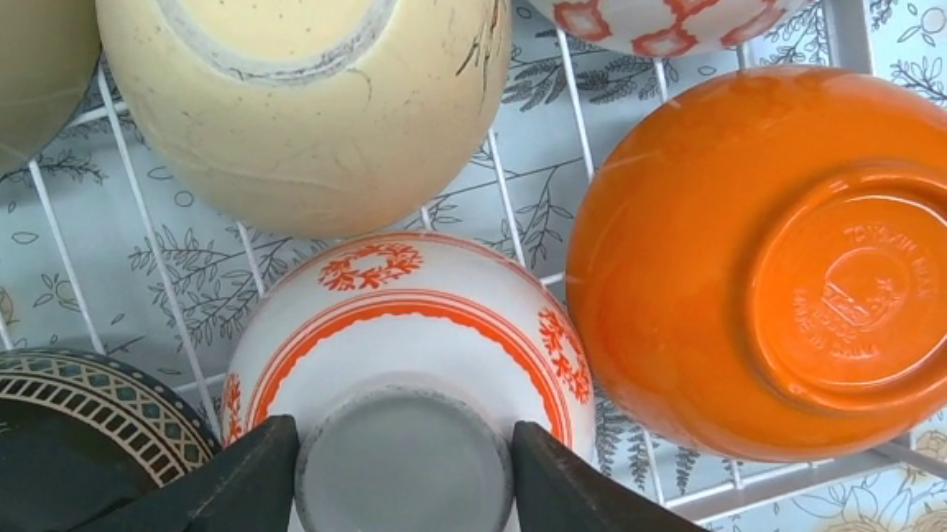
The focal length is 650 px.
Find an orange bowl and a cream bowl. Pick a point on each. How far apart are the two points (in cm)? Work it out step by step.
Orange bowl: at (758, 245), depth ~ 14.5 cm
Cream bowl: at (316, 92), depth ~ 12.6 cm
Difference in the image plane ~ 10.1 cm
Depth difference = 14.5 - 12.6 = 1.9 cm
Straight-line distance = sqrt(difference in the image plane**2 + depth difference**2) = sqrt(10.1**2 + 1.9**2) = 10.3 cm
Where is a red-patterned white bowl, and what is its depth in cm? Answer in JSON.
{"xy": [408, 347], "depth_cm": 14.4}
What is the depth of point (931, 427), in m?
0.263
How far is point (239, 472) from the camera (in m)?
0.107
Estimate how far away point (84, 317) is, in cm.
23.7
